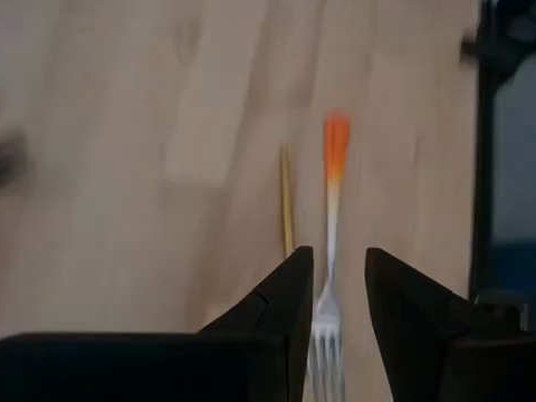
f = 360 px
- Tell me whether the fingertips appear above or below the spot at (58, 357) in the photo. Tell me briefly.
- In the photo, the fingertips are above the spot at (58, 357).
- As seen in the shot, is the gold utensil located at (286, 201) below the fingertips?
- No.
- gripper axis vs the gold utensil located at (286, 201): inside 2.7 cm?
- No.
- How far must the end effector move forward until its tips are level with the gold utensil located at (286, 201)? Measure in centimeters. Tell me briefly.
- Approx. 15.9 cm.
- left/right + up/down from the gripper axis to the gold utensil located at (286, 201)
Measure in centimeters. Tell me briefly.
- It's 3.0 cm left and 3.5 cm down.
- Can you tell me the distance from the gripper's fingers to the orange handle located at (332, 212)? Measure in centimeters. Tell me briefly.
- That's about 17.1 cm.
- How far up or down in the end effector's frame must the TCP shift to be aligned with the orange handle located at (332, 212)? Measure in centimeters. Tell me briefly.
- Move 4.6 cm down.
